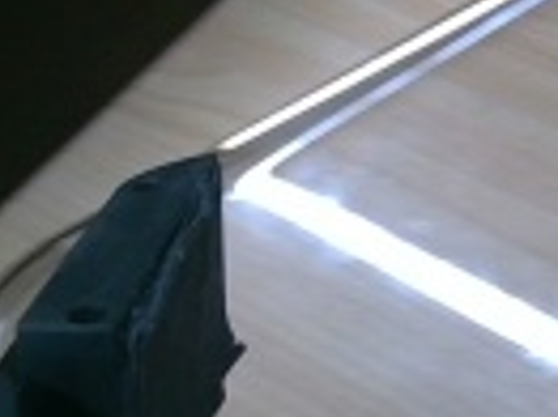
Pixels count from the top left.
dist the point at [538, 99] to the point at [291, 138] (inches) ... 2.3
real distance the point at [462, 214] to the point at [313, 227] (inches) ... 1.3
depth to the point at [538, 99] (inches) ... 8.4
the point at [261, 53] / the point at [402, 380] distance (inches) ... 4.0
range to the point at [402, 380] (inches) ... 7.1
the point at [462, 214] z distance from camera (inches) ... 7.8
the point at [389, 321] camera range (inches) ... 7.4
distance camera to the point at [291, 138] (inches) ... 8.8
